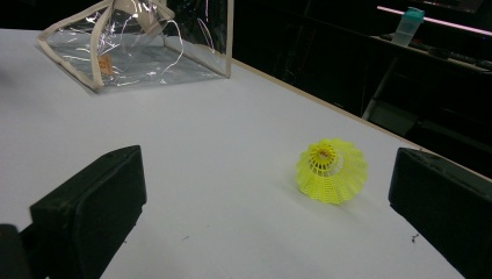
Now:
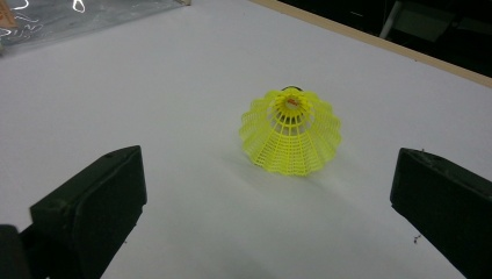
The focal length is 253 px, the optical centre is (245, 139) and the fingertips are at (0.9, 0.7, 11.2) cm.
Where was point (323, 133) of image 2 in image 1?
[351, 174]
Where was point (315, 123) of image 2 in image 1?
[343, 168]
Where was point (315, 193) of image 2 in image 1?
[346, 217]
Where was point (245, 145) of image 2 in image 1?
[298, 176]
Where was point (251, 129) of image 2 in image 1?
[301, 166]
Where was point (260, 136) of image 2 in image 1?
[305, 173]
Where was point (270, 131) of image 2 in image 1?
[310, 172]
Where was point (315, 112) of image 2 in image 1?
[343, 160]
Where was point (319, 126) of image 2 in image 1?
[347, 170]
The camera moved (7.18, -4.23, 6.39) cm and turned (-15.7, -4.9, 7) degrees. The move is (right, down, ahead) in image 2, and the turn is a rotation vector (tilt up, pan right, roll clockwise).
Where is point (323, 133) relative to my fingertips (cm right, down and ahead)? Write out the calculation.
In image 1: (351, 174)
Lens distortion: small
Corrected for the turn = (351, 174) rotated by (15.7, 4.9, -7) degrees = (378, 89)
Shift in x = 378 - 323 = 55 px
Pixels from centre = 378 - 245 = 133 px
Depth = (focal length * move right - pixels from centre * move ahead) / shift = (253 * 7.18 - 133 * 6.39) / 55 = (1816.54 - 849.87) / 55 = 966.67 / 55 = 17.6 cm
Right of the camera = (x - centre x) * depth / focal length = (323 - 245) * 17.6 / 253 = 5.4 cm
Down from the camera = (y - centre y) * depth / focal length = (133 - 139) * 17.6 / 253 = -0.4 cm
Offset = (right, down, depth) - fingertips = (5.4, -0.4, 17.6) - (0.9, 0.7, 11.2) = (4.5, -1.1, 6.4) cm
Would closing now pinch that exact spot? no
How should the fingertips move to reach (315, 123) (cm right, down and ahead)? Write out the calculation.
In image 1: (343, 168)
Lens distortion: small
Corrected for the turn = (343, 168) rotated by (15.7, 4.9, -7) degrees = (369, 84)
Shift in x = 369 - 315 = 54 px
Pixels from centre = 369 - 245 = 124 px
Depth = (focal length * move right - pixels from centre * move ahead) / shift = (253 * 7.18 - 124 * 6.39) / 54 = (1816.54 - 792.36) / 54 = 1024.18 / 54 = 19.0 cm
Right of the camera = (x - centre x) * depth / focal length = (315 - 245) * 19.0 / 253 = 5.3 cm
Down from the camera = (y - centre y) * depth / focal length = (123 - 139) * 19.0 / 253 = -1.2 cm
Offset = (right, down, depth) - fingertips = (5.3, -1.2, 19.0) - (0.9, 0.7, 11.2) = (4.4, -1.9, 7.8) cm
Would closing now pinch that exact spot? no
